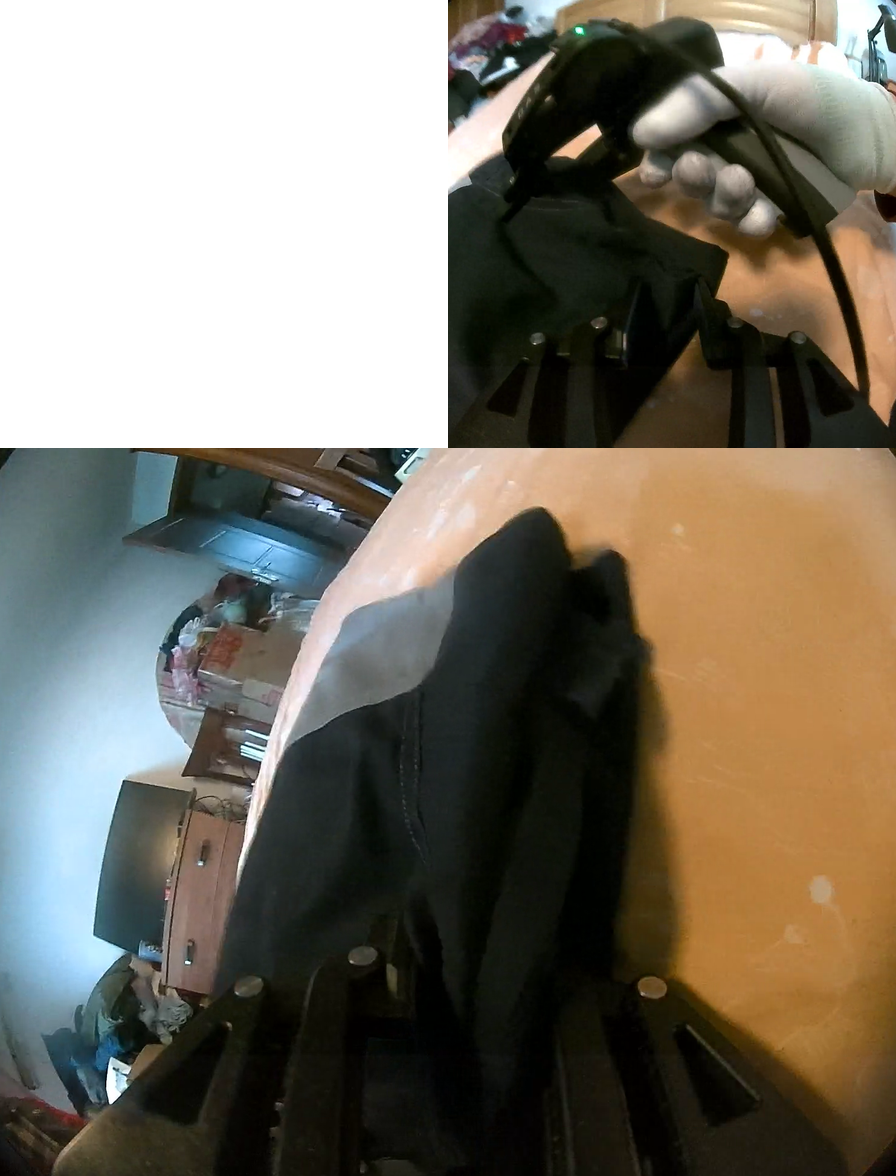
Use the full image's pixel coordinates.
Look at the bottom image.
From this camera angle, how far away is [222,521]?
1620mm

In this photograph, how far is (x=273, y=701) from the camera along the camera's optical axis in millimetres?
1633

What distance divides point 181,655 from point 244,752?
645mm

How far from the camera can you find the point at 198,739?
1589mm

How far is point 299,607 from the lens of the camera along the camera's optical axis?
70.34 inches

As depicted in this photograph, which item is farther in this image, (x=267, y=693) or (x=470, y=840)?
(x=267, y=693)

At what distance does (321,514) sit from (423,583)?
2893 mm

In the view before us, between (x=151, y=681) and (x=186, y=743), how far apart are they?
48.2 cm

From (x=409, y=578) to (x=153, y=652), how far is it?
225.8 cm

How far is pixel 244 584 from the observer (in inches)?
67.92

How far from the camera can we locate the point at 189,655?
4.753ft

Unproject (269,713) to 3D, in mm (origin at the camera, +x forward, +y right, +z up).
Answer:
(1672, -901, 490)

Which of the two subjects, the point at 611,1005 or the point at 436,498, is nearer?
the point at 611,1005

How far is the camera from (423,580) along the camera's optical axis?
0.253 m

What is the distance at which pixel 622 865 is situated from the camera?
0.292 feet

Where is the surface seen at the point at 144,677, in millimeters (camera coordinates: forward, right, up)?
(1533, -1770, 761)

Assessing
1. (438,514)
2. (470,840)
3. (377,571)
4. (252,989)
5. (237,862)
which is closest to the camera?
(252,989)
